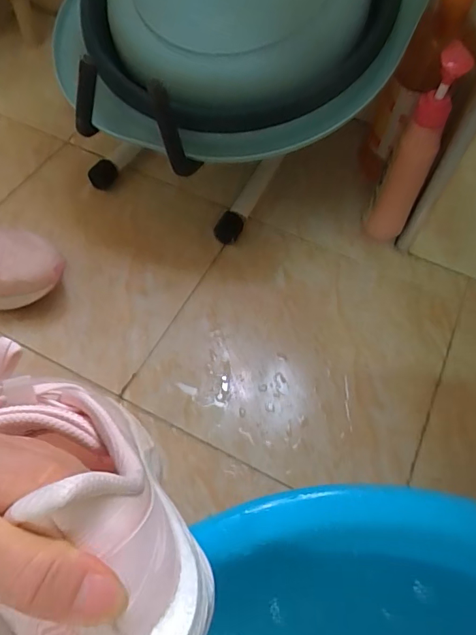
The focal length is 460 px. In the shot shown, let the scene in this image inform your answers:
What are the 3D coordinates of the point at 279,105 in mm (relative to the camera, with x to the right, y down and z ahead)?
(40, -206, 447)

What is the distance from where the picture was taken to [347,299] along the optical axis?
57.1cm

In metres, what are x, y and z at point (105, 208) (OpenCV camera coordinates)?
(-0.184, -0.152, 0.633)

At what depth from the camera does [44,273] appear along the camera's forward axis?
0.485 m

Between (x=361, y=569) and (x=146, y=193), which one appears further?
(x=146, y=193)

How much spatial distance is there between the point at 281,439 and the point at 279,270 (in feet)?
0.723

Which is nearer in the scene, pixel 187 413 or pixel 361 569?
pixel 361 569

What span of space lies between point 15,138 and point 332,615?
722mm

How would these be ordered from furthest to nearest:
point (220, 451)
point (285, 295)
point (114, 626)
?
point (285, 295) > point (220, 451) > point (114, 626)

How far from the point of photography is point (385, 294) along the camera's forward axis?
0.575m

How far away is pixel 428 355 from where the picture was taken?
0.536m

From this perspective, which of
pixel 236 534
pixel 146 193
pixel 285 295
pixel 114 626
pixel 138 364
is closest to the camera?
pixel 114 626

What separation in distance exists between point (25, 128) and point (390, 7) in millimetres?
531

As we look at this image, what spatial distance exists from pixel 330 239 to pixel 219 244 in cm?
14.7

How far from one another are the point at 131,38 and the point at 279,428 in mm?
435

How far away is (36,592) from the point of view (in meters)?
0.140

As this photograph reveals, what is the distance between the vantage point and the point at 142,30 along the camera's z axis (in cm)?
47.1

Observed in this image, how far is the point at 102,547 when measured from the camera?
16.0cm

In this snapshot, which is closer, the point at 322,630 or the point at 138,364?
the point at 322,630

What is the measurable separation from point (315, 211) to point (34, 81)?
52.5cm

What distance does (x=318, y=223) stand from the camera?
0.627m

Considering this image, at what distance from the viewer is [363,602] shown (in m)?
0.287

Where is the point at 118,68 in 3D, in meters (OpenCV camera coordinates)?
(-0.127, -0.265, 0.486)
